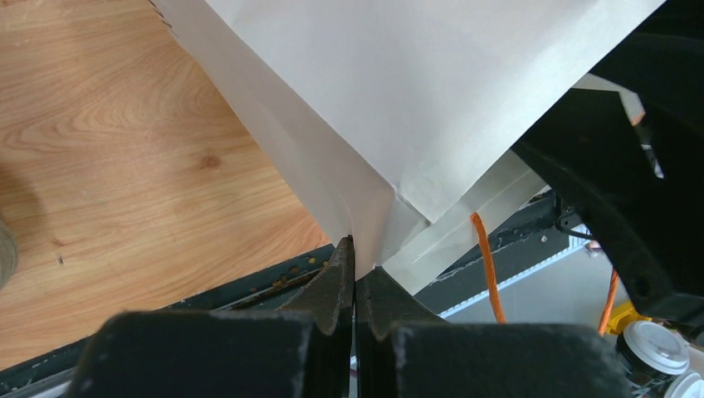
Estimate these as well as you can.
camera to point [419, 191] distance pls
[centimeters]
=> 8 cm, roughly.
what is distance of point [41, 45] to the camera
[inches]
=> It's roughly 10 in from the lens.
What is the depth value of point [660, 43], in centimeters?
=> Point [660, 43] sits about 9 cm away.
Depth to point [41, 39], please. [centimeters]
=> 24 cm or so.
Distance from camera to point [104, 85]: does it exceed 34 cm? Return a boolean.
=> False
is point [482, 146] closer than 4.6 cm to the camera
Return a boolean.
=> False
